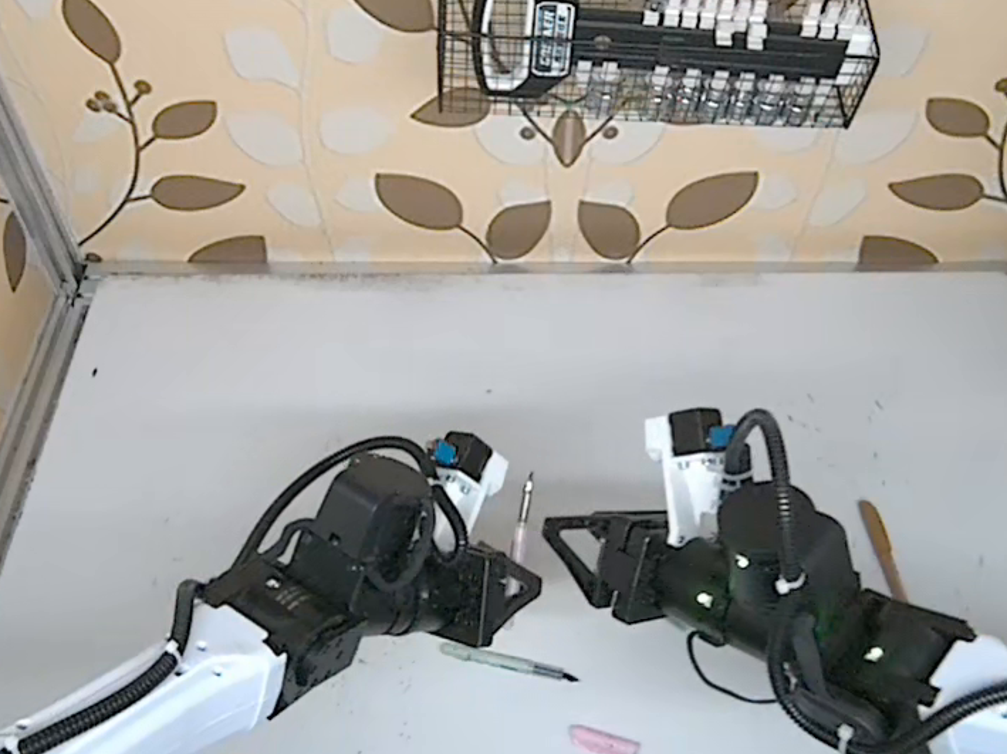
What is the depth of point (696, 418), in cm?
69.6
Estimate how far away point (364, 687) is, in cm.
91.0
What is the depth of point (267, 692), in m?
0.576
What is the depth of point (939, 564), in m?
0.978
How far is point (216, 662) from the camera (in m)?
0.554
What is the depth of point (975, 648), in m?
0.576
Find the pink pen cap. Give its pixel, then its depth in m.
(592, 737), 0.876 m
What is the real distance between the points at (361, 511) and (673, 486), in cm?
20.9
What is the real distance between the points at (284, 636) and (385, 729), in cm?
68.7
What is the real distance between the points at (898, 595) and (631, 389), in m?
0.332
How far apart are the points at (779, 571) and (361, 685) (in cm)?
46.5
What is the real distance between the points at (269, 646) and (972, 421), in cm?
80.9
